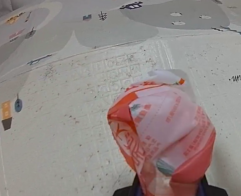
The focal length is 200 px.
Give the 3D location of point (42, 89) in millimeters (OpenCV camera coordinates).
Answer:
(-200, -26, 469)

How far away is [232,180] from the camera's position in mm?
271

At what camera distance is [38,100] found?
0.447m

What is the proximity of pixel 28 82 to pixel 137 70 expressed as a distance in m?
0.300

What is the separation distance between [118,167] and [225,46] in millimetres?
436

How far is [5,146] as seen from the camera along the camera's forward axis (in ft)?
1.251

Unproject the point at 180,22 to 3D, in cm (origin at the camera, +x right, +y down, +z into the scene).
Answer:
(18.7, -25.5, 59.7)

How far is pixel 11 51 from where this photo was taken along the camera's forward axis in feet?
2.100

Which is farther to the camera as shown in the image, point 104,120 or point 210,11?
point 210,11

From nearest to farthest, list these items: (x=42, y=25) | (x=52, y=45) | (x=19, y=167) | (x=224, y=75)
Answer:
(x=19, y=167) → (x=224, y=75) → (x=52, y=45) → (x=42, y=25)

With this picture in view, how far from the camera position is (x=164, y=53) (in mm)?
489

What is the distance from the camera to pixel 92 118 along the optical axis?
39.2 cm

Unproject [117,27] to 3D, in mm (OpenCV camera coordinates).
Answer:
(-20, -227, 608)

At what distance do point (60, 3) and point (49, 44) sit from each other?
389mm

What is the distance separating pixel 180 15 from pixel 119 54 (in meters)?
0.300

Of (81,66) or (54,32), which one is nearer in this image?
(81,66)

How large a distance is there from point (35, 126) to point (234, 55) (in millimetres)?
531

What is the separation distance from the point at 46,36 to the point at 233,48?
61.7 centimetres

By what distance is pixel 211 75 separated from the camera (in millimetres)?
423

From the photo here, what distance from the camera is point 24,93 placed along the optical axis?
0.472 m

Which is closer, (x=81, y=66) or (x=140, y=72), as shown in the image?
(x=140, y=72)

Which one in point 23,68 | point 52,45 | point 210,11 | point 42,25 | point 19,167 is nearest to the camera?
point 19,167

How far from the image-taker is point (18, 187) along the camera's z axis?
1.052 ft
